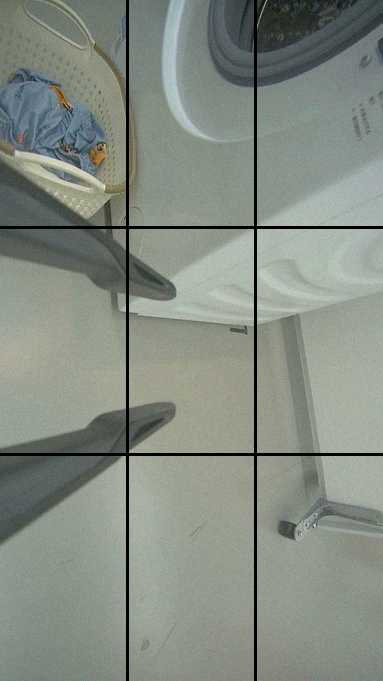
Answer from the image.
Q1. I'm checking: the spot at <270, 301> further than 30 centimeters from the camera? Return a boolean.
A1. True

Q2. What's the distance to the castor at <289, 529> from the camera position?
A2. 75.0 centimeters

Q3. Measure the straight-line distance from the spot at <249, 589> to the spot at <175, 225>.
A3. 86.9 centimeters

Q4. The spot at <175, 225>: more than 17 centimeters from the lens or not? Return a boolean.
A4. True

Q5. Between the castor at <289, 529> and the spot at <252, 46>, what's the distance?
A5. 108.1 centimeters

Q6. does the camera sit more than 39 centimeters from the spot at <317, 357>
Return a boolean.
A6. True

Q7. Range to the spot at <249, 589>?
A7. 63.3 centimeters

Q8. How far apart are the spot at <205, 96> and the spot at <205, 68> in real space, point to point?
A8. 4.4 centimeters

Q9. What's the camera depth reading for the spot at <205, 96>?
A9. 36.4 centimeters

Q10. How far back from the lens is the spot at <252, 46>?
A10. 33.8 centimeters

